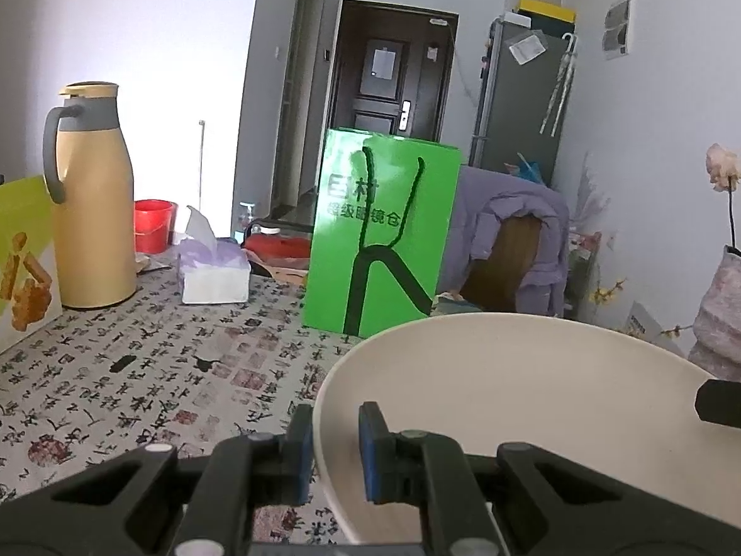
How far is the tissue box at [216, 276] from the green paper bag at [387, 191]? Answer: Around 290 mm.
Work out how far the tissue box at [216, 276] is from the camera's viewpoint. Answer: It's about 706 mm away.
Any idea how wide the tissue box at [216, 276] is? Answer: 111 mm or so.
depth of the green paper bag at [387, 191] Answer: Estimated at 613 mm.
